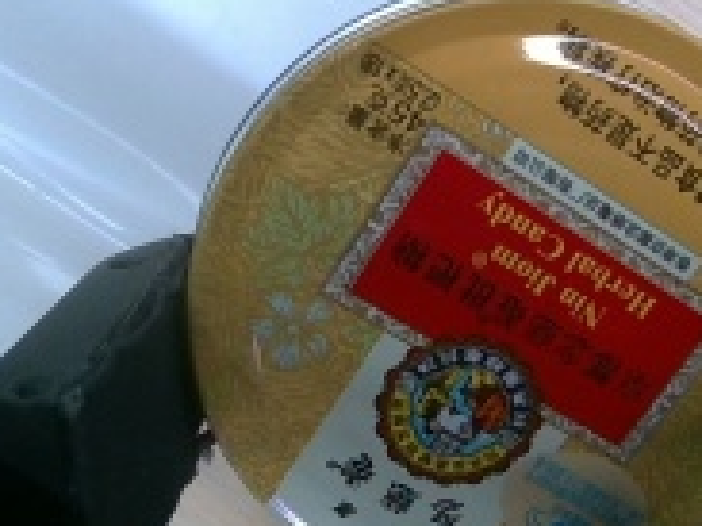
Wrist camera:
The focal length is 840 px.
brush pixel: no brush in view
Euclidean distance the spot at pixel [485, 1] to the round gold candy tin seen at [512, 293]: 2.6 cm
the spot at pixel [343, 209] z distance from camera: 7.4 cm
